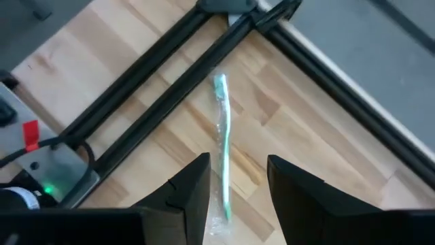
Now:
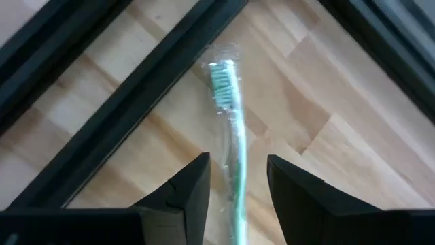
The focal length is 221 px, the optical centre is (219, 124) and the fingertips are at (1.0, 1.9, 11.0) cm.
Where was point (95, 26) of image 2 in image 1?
[162, 60]
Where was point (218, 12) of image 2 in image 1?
[218, 52]
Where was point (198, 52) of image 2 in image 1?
[208, 70]
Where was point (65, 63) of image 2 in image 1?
[148, 76]
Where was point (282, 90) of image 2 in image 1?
[252, 90]
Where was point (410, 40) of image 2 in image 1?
[325, 68]
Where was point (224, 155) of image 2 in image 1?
[219, 121]
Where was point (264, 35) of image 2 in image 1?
[243, 63]
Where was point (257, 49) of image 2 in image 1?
[239, 69]
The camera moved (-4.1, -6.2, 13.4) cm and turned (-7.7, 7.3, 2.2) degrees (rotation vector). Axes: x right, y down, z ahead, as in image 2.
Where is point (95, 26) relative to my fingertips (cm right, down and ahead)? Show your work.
Same point in image 1: (162, 60)
Lens distortion: small
Corrected for the turn = (162, 60) rotated by (7.7, -7.3, -2.2) degrees = (124, 26)
Shift in x = 124 - 95 = 29 px
Pixels from centre = 124 - 219 = -95 px
Depth = (focal length * move right - pixels from centre * move ahead) / shift = (221 * (-4.1) - (-95) * 13.4) / 29 = (-906.1 - (-1273)) / 29 = 366.9 / 29 = 12.7 cm
Right of the camera ≈ -7.3 cm
Down from the camera ≈ -5.7 cm
Offset = (right, down, depth) - fingertips = (-7.3, -5.7, 12.7) - (1.0, 1.9, 11.0) = (-8.3, -7.6, 1.7) cm
If I closed now, would that point be between the fingertips? no
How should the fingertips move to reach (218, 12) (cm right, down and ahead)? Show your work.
Same point in image 1: (218, 52)
Lens distortion: small
Corrected for the turn = (218, 52) rotated by (7.7, -7.3, -2.2) degrees = (185, 17)
Shift in x = 185 - 218 = -33 px
Pixels from centre = 185 - 219 = -34 px
Depth = (focal length * move right - pixels from centre * move ahead) / shift = (221 * (-4.1) - (-34) * 13.4) / (-33) = (-906.1 - (-455.6)) / (-33) = -450.5 / (-33) = 13.7 cm
Right of the camera = (x - centre x) * depth / focal length = (218 - 219) * 13.7 / 221 = -0.1 cm
Down from the camera = (y - centre y) * depth / focal length = (12 - 124) * 13.7 / 221 = -6.9 cm
Offset = (right, down, depth) - fingertips = (-0.1, -6.9, 13.7) - (1.0, 1.9, 11.0) = (-1.1, -8.8, 2.7) cm
If I closed now, would that point be between the fingertips? no
